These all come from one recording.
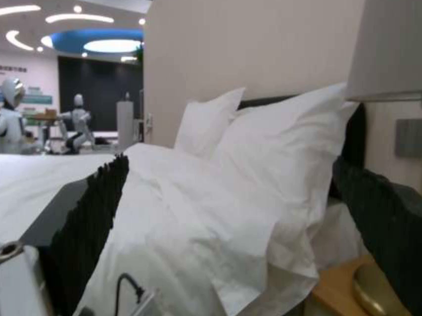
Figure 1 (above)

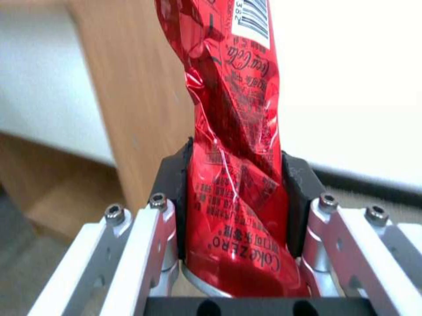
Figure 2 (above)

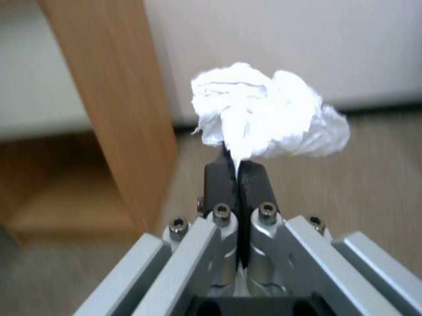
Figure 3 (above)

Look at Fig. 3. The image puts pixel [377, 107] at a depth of 652 millimetres.
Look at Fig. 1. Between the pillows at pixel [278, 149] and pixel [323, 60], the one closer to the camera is the pillows at pixel [278, 149].
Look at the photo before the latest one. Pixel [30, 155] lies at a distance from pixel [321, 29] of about 735 millimetres.
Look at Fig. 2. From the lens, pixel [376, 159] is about 560 millimetres away.
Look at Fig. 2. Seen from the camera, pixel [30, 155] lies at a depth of 530 millimetres.
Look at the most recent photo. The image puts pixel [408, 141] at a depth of 547 millimetres.
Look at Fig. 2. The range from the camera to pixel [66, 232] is 502 millimetres.
